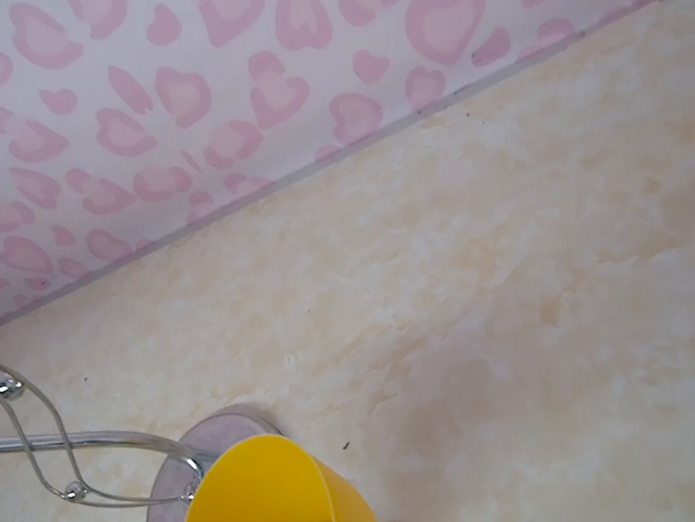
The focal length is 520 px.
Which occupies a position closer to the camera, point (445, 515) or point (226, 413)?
point (445, 515)

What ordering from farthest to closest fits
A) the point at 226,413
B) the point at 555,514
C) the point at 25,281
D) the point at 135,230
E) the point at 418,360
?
the point at 25,281, the point at 135,230, the point at 226,413, the point at 418,360, the point at 555,514

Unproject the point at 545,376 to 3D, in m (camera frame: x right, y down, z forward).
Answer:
(0.134, 0.076, 0.360)

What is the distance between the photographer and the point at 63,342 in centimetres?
65.7

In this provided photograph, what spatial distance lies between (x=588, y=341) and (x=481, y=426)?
0.089 meters

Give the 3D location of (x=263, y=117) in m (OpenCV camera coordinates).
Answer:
(-0.094, -0.142, 0.586)

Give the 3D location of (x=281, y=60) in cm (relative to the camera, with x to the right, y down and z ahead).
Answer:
(-6.8, -18.2, 54.3)

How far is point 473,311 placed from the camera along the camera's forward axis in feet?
1.348

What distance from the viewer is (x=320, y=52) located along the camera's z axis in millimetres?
539

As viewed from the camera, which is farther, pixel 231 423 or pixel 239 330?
pixel 239 330

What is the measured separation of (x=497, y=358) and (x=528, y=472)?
8.0 centimetres

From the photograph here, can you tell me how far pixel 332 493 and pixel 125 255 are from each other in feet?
2.012

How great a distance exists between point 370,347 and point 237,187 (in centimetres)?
30.6

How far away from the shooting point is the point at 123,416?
531 mm

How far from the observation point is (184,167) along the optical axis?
0.626 meters

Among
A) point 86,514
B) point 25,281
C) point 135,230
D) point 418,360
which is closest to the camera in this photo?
point 418,360

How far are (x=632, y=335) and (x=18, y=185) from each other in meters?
0.666

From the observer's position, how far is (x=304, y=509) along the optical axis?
0.270 m

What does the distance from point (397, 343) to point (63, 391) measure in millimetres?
436

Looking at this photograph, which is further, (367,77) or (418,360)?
(367,77)

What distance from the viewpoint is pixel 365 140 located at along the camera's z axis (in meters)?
0.603

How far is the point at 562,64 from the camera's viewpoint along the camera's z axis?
50.7 centimetres

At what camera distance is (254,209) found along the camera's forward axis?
61.1 centimetres
